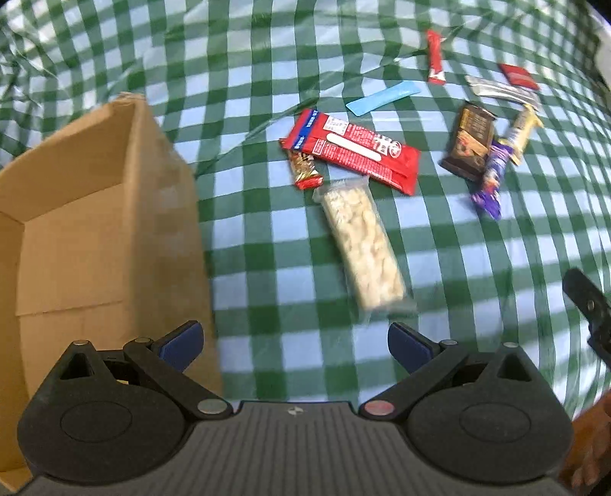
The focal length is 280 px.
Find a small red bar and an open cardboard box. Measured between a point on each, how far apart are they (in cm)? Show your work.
Small red bar: pixel (304, 170), depth: about 25.9 cm
Open cardboard box: pixel (96, 229), depth: about 24.1 cm
Offset in the image plane: about 22.2 cm
Depth offset = 25.9 - 24.1 = 1.8 cm
Straight-line distance = sqrt(offset in the image plane^2 + depth offset^2) = sqrt(22.2^2 + 1.8^2) = 22.3 cm
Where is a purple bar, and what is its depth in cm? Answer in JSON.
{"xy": [493, 177], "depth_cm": 23.2}
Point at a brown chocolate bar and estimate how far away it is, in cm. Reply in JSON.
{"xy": [472, 143], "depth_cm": 25.6}
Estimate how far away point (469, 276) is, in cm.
23.0
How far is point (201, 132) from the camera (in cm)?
29.5
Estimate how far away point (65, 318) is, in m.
0.216
